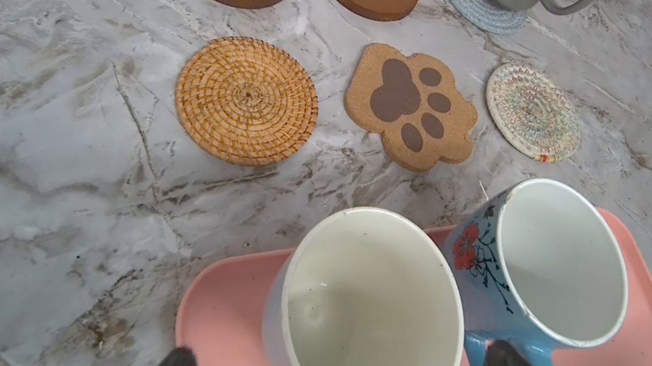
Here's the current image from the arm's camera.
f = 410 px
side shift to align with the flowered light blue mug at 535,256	right by 124 mm
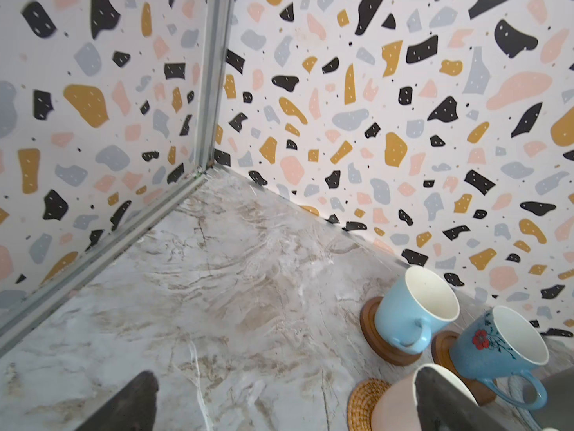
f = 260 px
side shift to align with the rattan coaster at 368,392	right by 113 mm
